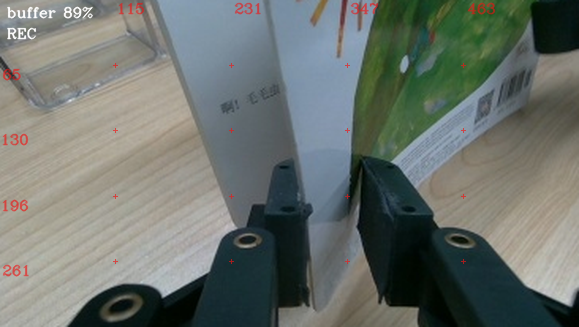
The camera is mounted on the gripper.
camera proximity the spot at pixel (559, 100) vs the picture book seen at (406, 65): The picture book seen at (406, 65).
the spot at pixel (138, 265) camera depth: 141 millimetres.
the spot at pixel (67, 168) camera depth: 178 millimetres.
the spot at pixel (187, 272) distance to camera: 139 millimetres.
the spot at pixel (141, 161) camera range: 180 millimetres.
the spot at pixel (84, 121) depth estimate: 203 millimetres.
